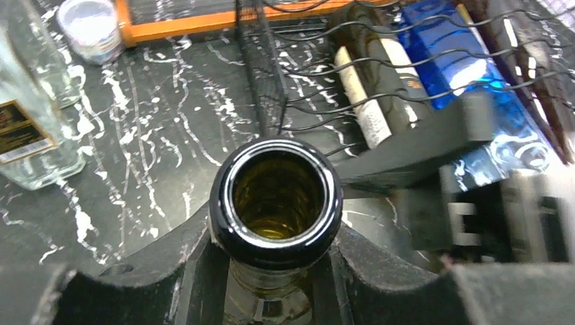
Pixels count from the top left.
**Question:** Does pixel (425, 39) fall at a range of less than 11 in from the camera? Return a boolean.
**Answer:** False

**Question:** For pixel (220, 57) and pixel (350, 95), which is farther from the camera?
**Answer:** Pixel (220, 57).

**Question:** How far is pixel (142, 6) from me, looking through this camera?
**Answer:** Approx. 18.3 in.

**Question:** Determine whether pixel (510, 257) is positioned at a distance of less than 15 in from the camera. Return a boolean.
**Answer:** True

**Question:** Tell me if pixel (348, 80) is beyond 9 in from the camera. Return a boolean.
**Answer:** True

